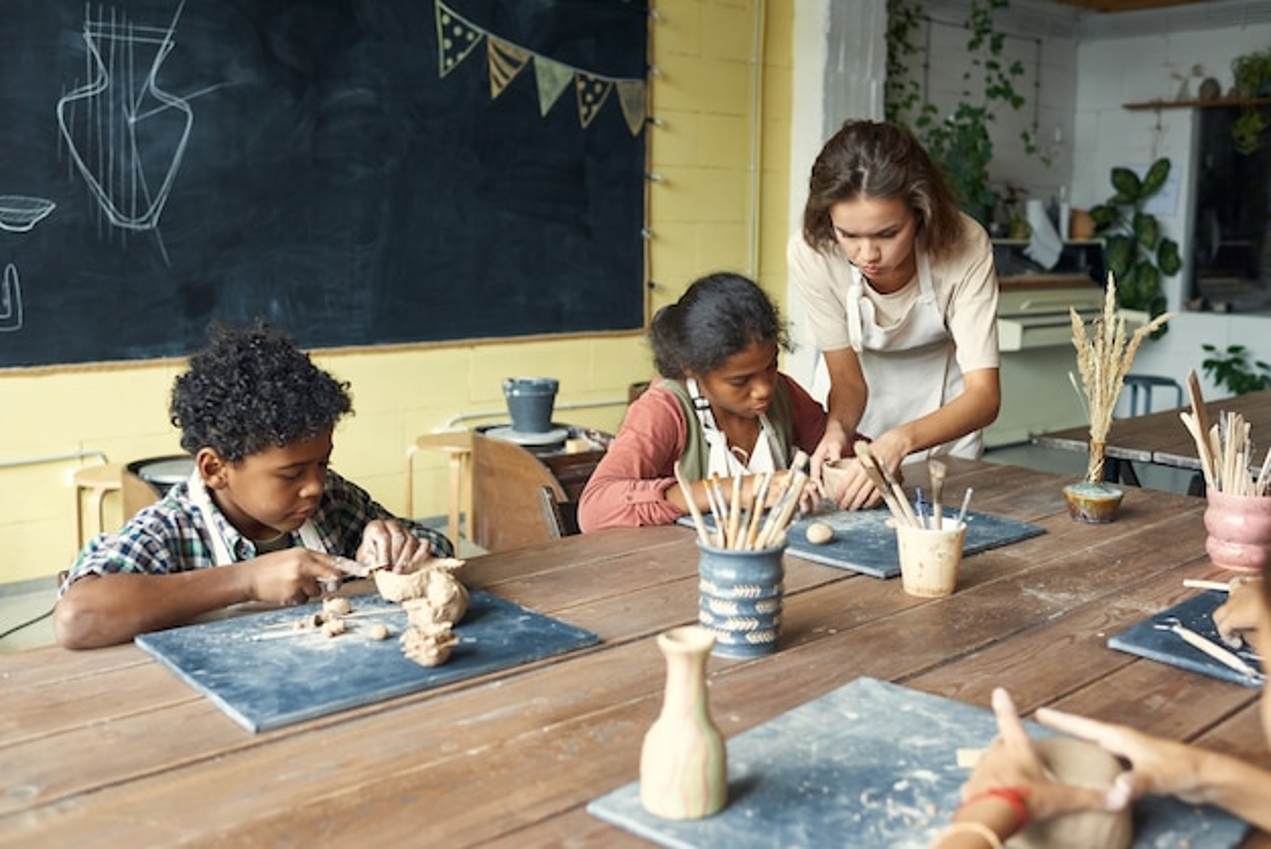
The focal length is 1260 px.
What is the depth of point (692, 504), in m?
1.636
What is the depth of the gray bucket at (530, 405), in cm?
403.1
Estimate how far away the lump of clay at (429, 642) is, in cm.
152.9
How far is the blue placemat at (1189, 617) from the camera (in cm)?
167.1
